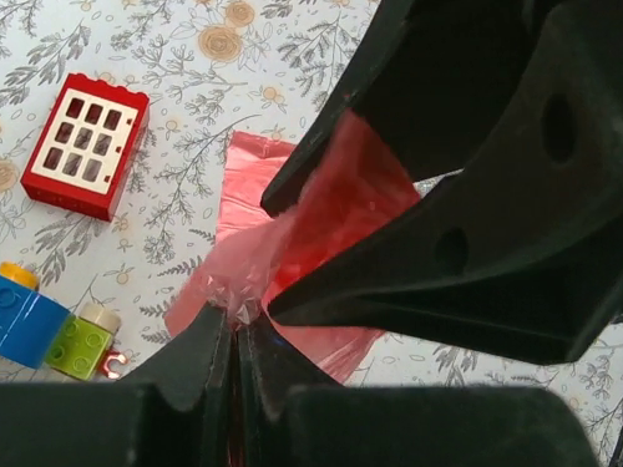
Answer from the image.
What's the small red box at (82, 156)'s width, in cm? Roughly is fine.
7
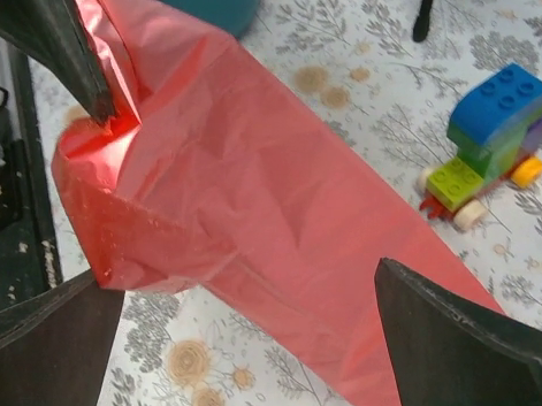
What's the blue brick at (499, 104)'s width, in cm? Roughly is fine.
4
